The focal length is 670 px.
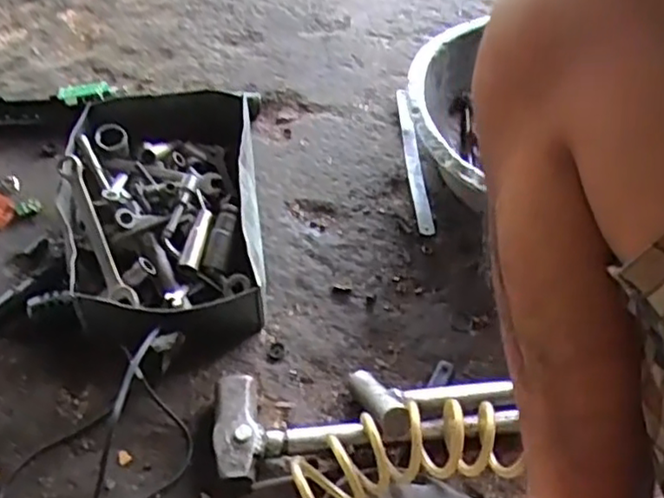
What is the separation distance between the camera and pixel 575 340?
0.350m

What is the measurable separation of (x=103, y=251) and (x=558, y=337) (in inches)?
21.27

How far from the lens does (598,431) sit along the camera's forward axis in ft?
1.257

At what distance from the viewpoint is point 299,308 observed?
78.9 centimetres

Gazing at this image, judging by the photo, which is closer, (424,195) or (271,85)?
(424,195)

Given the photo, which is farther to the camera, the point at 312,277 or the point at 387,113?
the point at 387,113

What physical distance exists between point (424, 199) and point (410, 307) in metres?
0.166

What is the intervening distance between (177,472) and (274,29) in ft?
2.527

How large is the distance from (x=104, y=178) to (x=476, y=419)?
0.512 metres

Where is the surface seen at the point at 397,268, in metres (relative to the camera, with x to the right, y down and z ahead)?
(0.081, 0.024, 0.827)

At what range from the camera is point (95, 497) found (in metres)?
0.642

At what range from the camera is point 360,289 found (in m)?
0.804

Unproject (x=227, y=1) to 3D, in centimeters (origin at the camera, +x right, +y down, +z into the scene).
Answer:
(-18.7, -44.4, 120.2)

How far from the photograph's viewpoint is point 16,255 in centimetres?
81.5

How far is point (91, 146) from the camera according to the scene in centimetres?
81.6

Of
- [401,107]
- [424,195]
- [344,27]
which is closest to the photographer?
[424,195]

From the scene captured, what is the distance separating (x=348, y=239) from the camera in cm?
86.0

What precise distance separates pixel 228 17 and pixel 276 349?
67.3cm

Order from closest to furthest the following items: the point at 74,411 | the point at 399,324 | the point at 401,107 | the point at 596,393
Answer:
the point at 596,393
the point at 74,411
the point at 399,324
the point at 401,107

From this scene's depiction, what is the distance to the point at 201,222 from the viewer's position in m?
0.755

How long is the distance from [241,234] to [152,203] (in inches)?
4.67

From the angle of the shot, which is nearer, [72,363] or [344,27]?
[72,363]

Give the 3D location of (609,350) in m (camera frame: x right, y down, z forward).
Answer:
(0.147, 0.054, 0.355)
